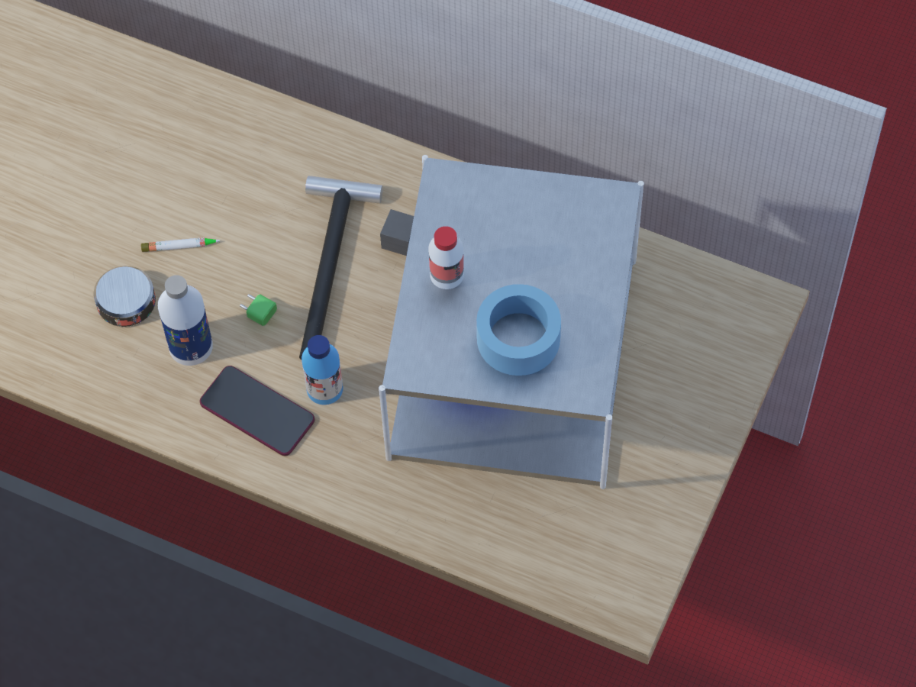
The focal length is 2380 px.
depth reading for the point at [433, 259] (feet) = 10.2
estimated 3D distance, the bottle at [185, 322] to the can at [124, 296] (feet) = 0.5
the phone at [257, 410] observed depth (feet) = 10.9
the bottle at [185, 322] camera depth (feet) = 10.7
the can at [124, 296] distance to camera (feet) = 11.1
Euclidean distance the phone at [257, 410] to the cube at [396, 232] (feet) = 1.1
the cube at [396, 232] distance from viewpoint (feet) = 11.2
measured depth of the point at [594, 458] (feet) = 10.7
